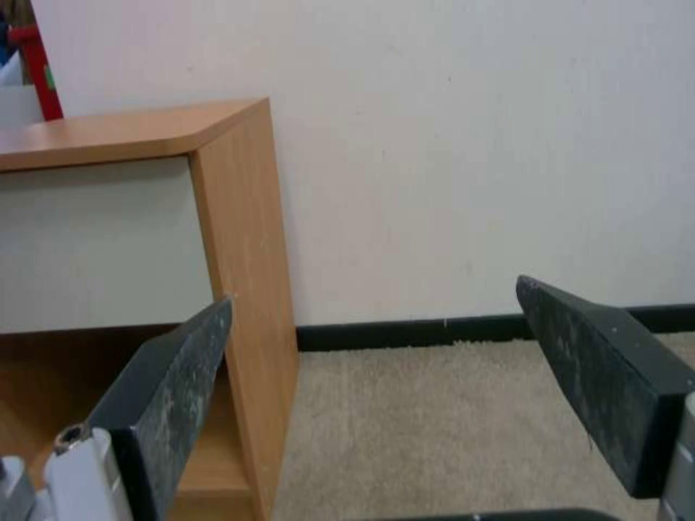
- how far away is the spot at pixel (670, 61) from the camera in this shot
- Roughly 25.3 in
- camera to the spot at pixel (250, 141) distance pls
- Roughly 20.8 in
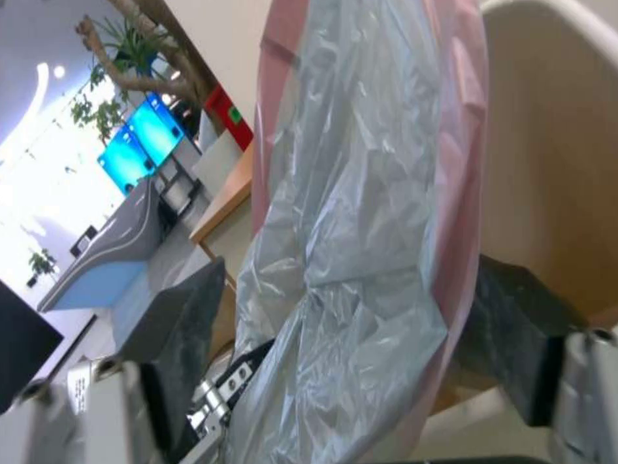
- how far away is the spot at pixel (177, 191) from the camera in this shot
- Roughly 232.8 in
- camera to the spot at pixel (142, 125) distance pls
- Roughly 229.8 in
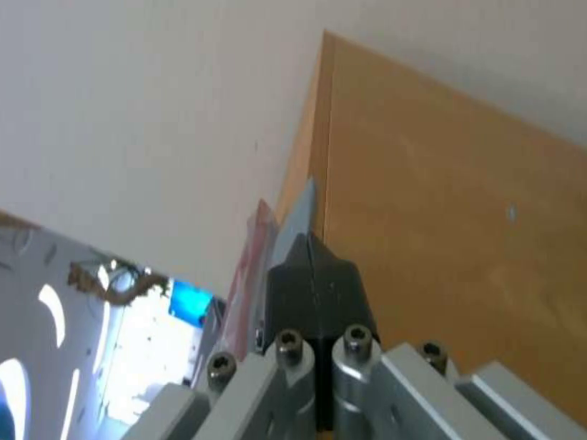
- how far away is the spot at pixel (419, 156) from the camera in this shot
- Roughly 10.8 in
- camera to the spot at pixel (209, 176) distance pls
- Roughly 20.1 in
